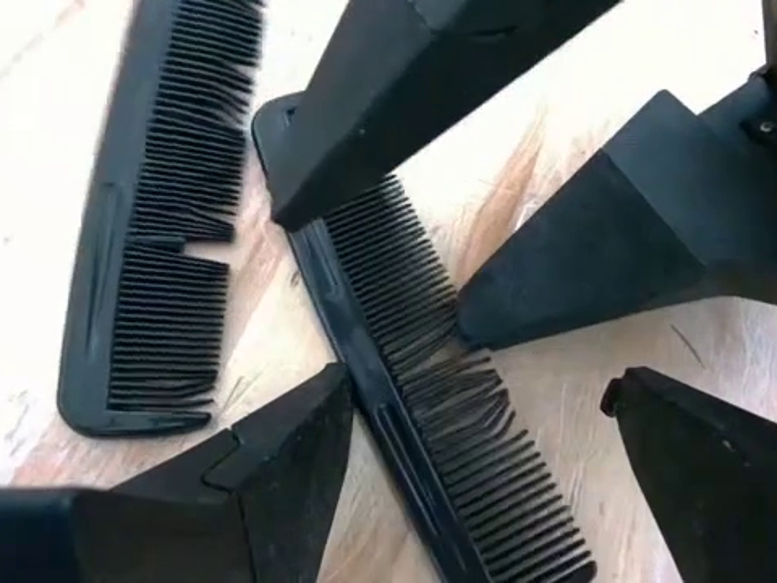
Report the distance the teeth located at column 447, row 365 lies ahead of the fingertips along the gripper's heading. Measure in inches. 0.3 in
